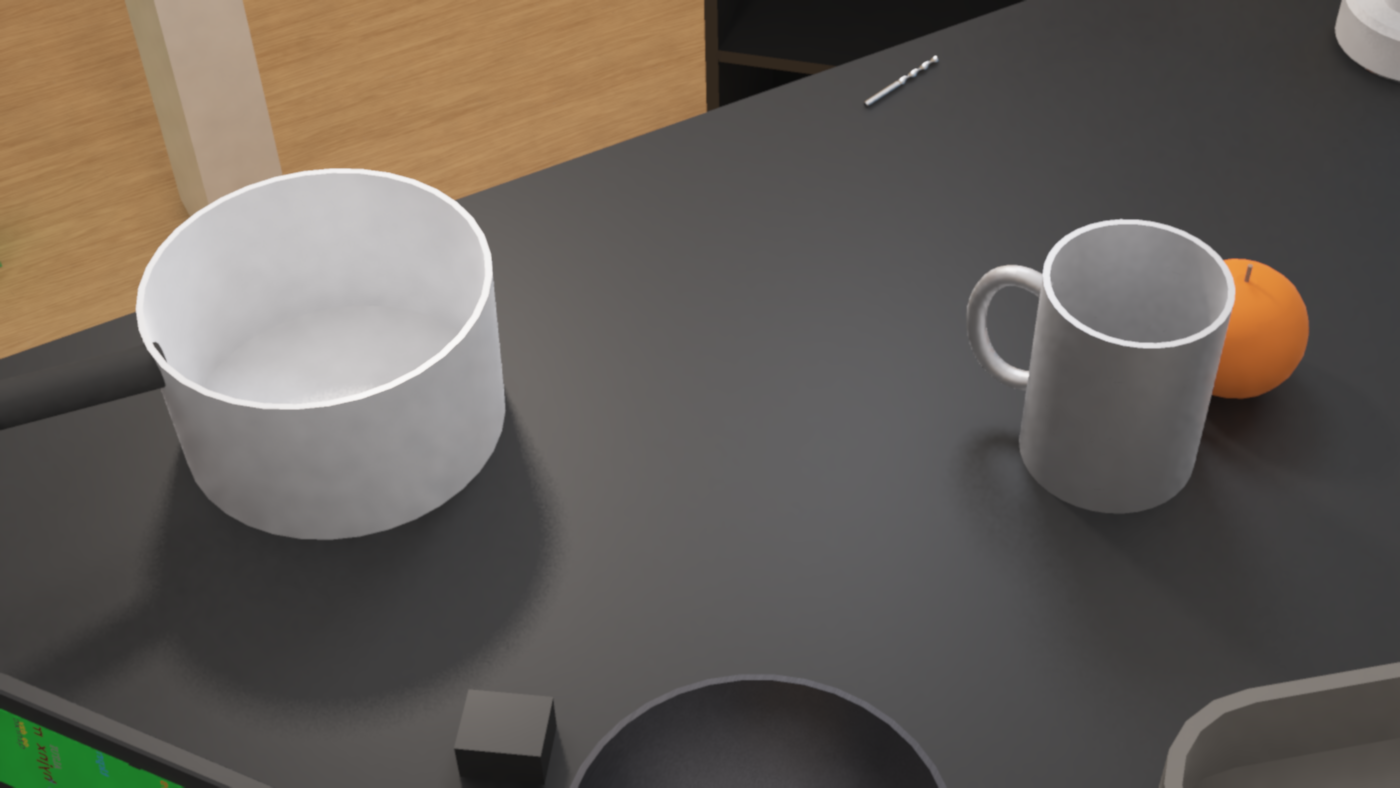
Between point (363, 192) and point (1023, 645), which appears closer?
point (1023, 645)

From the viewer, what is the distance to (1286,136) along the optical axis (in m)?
1.136

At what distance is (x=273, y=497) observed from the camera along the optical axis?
0.916m

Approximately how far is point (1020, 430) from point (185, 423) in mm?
409

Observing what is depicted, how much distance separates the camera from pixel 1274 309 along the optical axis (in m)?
0.945

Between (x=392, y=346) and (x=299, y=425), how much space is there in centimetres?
15.5

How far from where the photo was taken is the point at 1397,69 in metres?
1.160

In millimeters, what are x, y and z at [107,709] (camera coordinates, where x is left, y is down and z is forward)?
(268, 143, 869)

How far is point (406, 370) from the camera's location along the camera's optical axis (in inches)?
39.77

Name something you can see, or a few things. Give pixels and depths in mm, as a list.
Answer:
- pot (311, 332): 1032 mm
- block (506, 737): 828 mm

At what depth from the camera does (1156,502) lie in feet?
3.075

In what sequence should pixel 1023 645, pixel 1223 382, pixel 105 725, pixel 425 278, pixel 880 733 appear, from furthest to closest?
pixel 425 278 > pixel 1223 382 > pixel 1023 645 > pixel 880 733 > pixel 105 725

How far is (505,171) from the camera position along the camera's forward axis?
2.613m

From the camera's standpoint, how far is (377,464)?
90.5cm

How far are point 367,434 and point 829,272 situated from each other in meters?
0.297

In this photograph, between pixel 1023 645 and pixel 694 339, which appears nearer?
pixel 1023 645

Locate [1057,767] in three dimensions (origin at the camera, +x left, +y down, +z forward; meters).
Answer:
(-0.156, 0.163, 0.837)

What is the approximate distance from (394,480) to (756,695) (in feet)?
0.706
